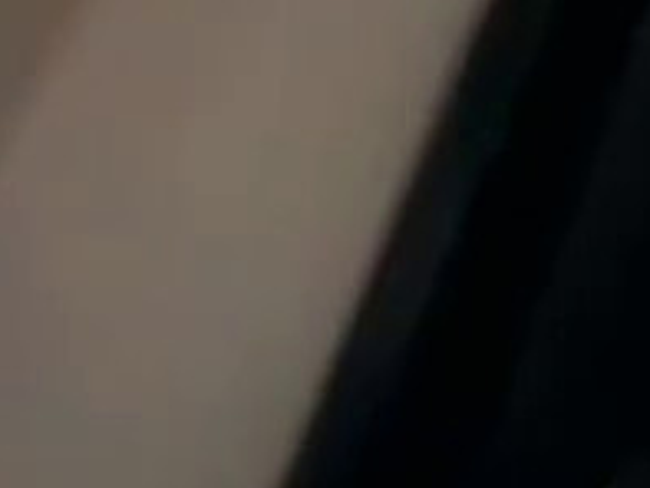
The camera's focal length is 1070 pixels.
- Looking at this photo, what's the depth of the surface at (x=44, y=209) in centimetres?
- Approx. 16.2cm
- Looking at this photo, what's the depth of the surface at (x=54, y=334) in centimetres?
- Approx. 15.8cm
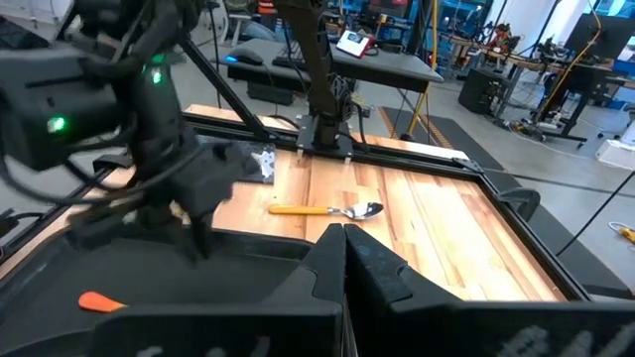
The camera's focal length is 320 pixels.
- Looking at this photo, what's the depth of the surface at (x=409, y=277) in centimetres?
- Approx. 6.9cm
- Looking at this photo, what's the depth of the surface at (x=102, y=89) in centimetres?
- Approx. 23.5cm
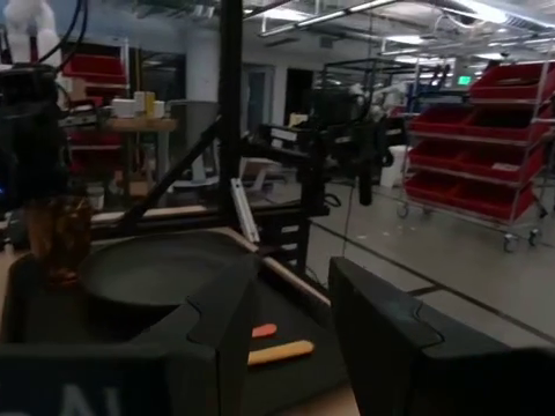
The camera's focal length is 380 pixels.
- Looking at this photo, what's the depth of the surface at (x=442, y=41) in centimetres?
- Approx. 452.3cm
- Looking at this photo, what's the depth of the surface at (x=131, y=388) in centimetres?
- Approx. 3.3cm
